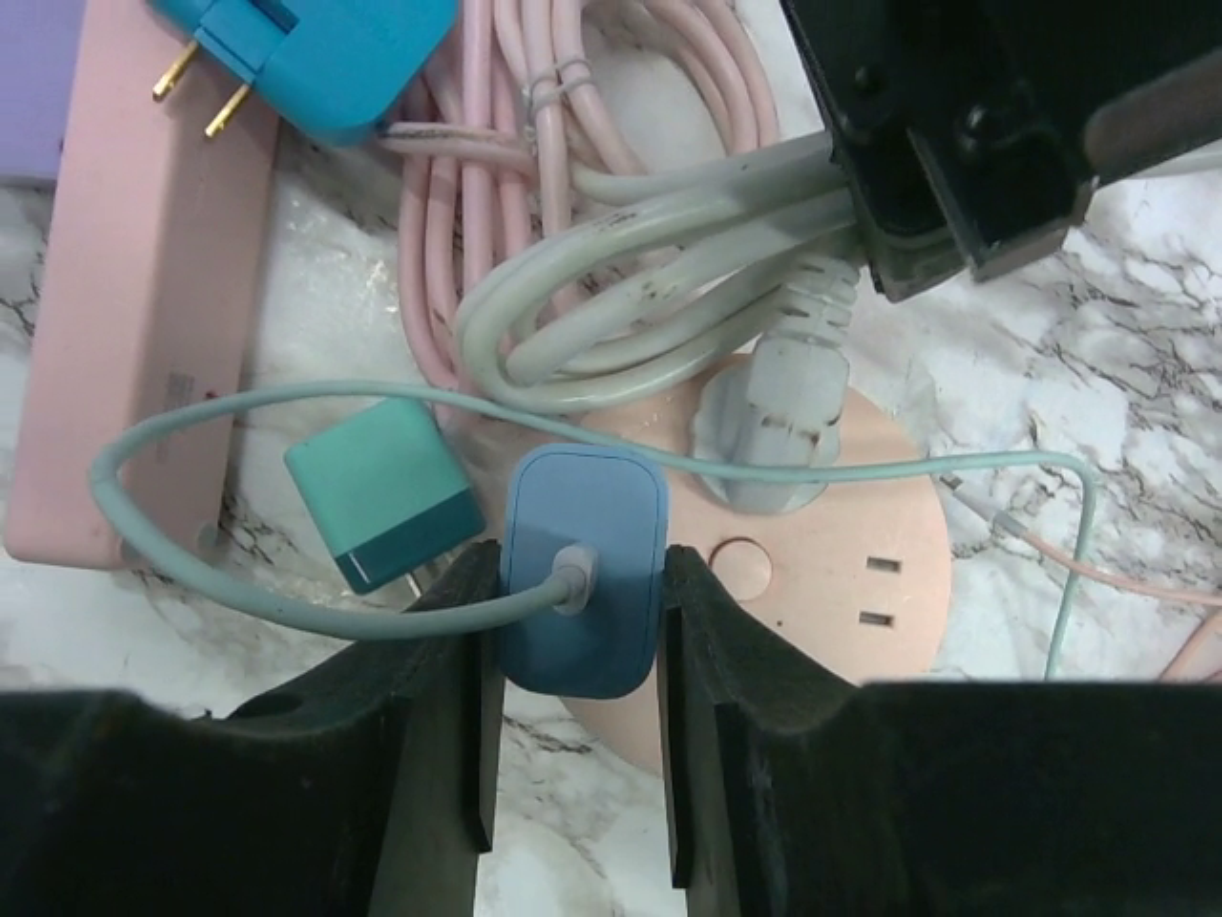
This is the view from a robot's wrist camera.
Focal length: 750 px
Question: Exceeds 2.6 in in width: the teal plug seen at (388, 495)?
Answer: No

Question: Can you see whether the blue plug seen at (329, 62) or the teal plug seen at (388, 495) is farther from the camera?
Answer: That's the teal plug.

